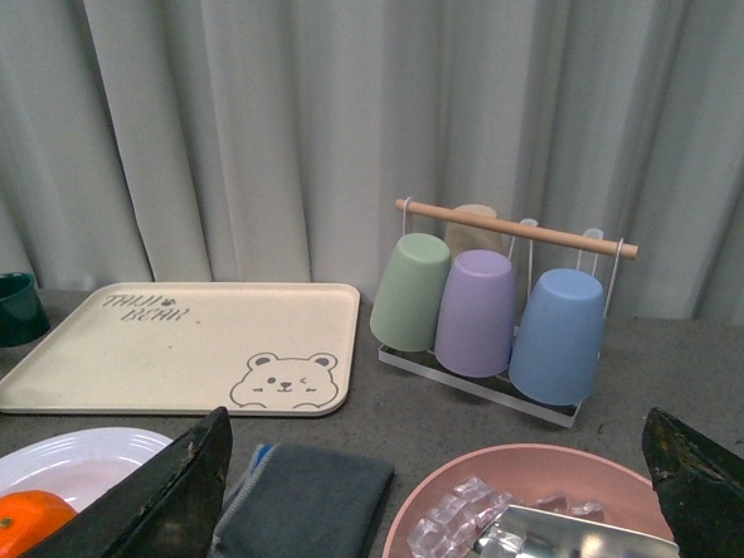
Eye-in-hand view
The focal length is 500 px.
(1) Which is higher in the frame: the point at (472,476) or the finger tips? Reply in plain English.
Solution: In the frame, the finger tips appear higher than the point at (472,476).
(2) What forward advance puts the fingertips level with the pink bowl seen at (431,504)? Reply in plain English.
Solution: Depth-wise, along the approach, the pink bowl seen at (431,504) lies in front of the fingers by 0.14 meters.
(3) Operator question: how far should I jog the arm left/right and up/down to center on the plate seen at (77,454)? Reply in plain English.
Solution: Lining up the fingers on the plate seen at (77,454) means moving them 0.28 meters left and 0.26 meters down.
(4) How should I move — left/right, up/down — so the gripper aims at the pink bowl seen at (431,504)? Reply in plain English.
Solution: To center the pink bowl seen at (431,504) on the tool axis, the gripper moves 0.02 meters right and 0.20 meters down.
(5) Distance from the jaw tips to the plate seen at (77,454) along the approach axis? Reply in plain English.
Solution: In the pointing direction, the distance still to close between the jaws and the plate seen at (77,454) is 0.23 meters.
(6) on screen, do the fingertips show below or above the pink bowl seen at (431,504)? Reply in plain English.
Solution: The fingertips appear above the pink bowl seen at (431,504) in the photo.
